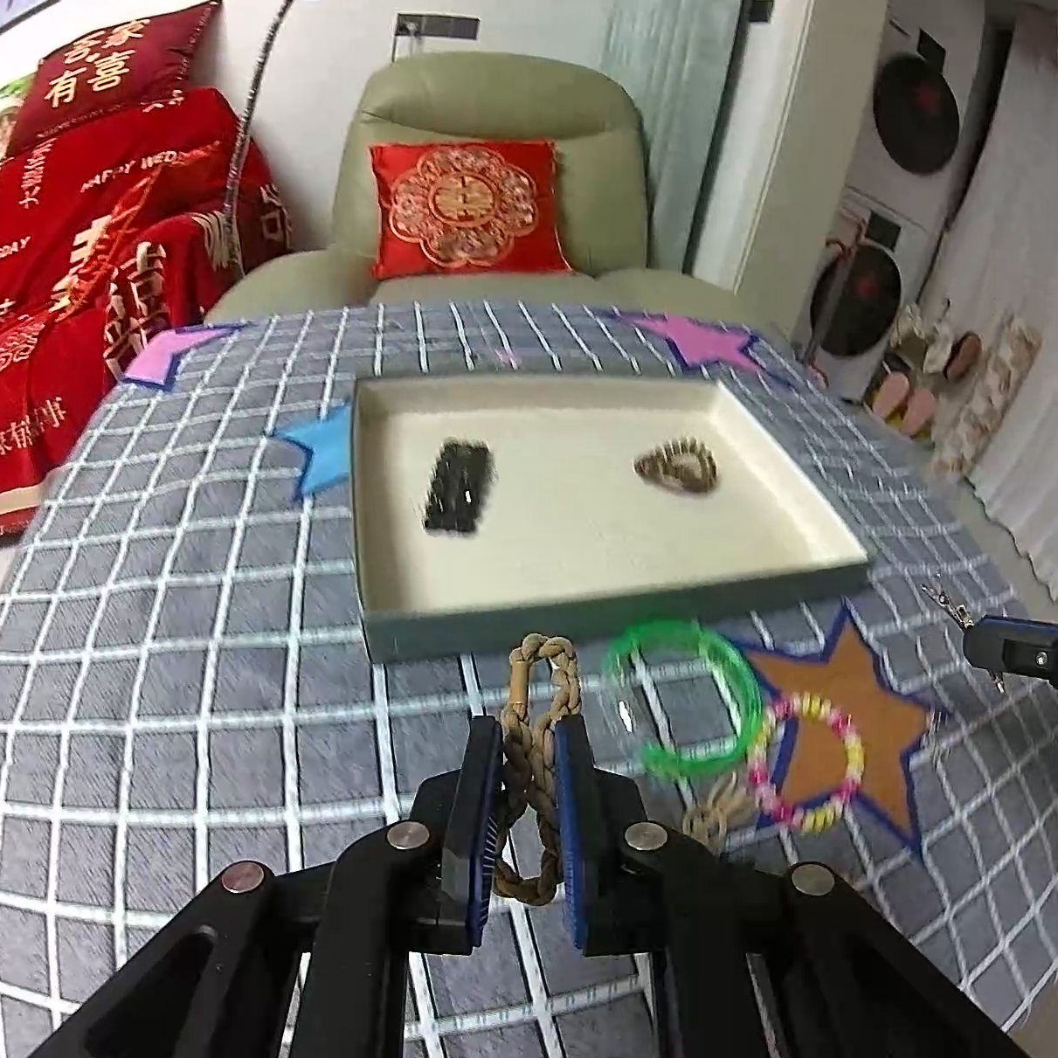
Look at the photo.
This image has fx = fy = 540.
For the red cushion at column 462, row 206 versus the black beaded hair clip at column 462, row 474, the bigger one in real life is the red cushion.
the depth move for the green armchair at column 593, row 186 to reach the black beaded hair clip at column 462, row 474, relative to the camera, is closer
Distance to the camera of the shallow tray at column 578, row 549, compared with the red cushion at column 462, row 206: closer.
